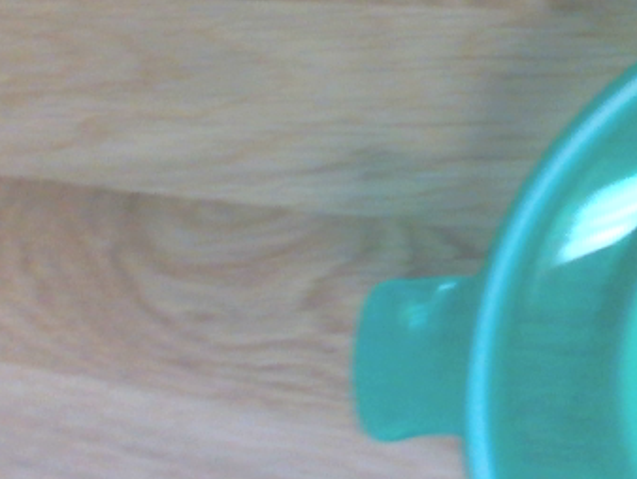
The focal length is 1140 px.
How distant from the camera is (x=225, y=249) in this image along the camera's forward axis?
11.58 inches

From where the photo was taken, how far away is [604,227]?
0.239 m

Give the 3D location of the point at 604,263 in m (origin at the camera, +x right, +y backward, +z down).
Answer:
(0.061, -0.242, 0.005)

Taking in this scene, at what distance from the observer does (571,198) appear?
23.6cm

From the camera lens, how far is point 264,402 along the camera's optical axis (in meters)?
0.293

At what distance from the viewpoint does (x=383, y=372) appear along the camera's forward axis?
24.6 cm

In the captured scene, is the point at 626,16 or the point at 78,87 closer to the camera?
the point at 626,16

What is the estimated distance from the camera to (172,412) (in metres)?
0.304

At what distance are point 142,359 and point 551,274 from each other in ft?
0.386

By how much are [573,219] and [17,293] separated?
0.160 m

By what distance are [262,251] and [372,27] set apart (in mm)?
63

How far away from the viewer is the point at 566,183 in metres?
0.233

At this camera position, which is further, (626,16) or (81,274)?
(81,274)

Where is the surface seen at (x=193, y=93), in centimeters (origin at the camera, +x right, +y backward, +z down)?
(-3.2, -29.5, -3.8)

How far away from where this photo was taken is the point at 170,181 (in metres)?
0.299

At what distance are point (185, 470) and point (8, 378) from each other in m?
0.059

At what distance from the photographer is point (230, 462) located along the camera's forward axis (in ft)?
0.979

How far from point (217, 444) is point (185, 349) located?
25 mm

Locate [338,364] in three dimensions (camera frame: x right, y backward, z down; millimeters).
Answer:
(5, -284, 31)

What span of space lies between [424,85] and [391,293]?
5.5 cm
